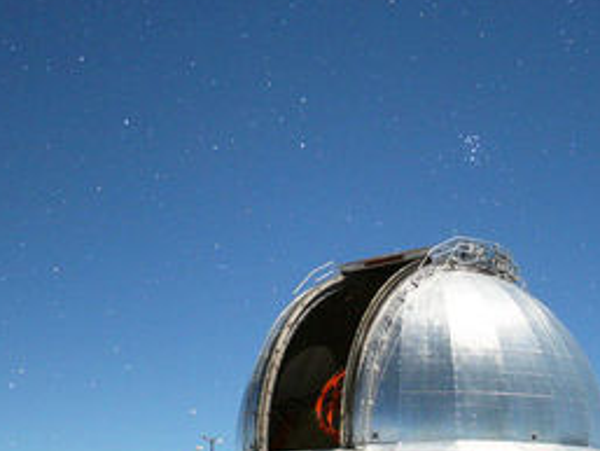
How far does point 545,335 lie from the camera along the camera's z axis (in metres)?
30.1

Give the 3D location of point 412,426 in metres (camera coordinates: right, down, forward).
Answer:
(2.80, 5.02, 27.47)

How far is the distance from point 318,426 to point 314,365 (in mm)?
2461

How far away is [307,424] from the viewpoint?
32.6 m

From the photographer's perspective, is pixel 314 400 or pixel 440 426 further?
pixel 314 400

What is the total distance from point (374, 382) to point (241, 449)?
18.6 feet

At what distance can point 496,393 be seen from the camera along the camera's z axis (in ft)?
91.5

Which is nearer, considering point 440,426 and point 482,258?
point 440,426

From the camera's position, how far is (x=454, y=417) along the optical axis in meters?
27.4

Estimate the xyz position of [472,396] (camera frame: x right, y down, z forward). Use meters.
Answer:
(4.35, 4.29, 27.69)

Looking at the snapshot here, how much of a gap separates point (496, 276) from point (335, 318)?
5269mm

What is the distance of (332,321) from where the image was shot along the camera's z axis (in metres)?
34.8

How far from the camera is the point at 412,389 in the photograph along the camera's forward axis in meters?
27.8

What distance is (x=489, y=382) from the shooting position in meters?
28.0

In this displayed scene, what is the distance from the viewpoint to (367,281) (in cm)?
3396

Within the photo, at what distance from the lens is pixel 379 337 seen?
28779mm

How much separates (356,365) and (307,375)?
5494 millimetres

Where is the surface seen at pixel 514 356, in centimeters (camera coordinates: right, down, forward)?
(561, 342, 2874)

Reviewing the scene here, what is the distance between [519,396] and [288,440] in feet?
24.2

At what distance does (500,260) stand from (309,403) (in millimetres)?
7233
